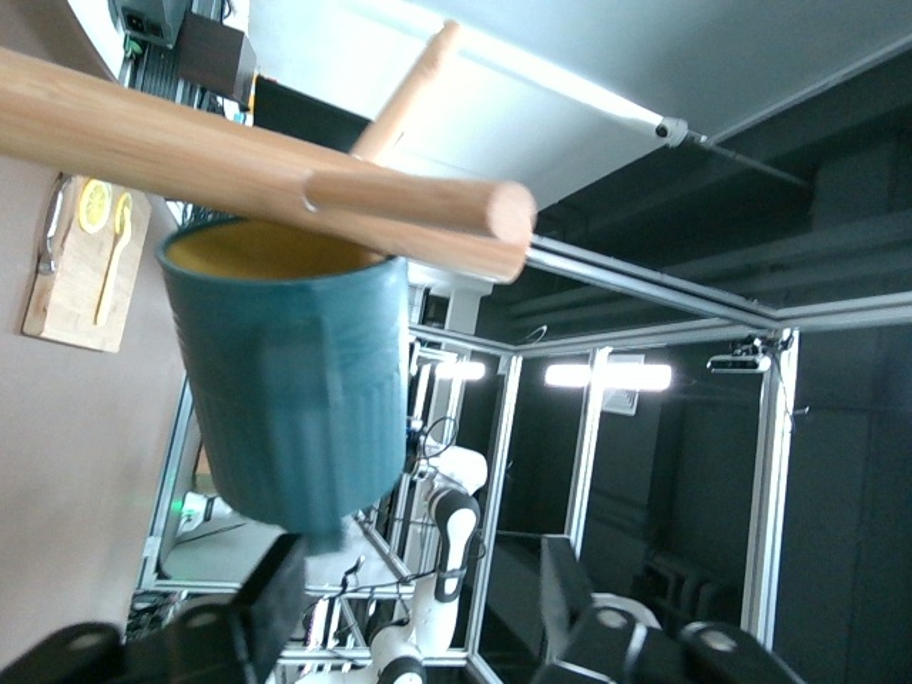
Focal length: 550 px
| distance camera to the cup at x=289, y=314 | 0.141 m |
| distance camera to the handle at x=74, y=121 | 0.129 m |
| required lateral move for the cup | Left |
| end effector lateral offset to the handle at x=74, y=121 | 0.081 m to the left |
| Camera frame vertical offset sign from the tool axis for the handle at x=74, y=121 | Up |
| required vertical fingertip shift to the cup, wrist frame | 0.073 m up |
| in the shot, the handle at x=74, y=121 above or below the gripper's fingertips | Above |
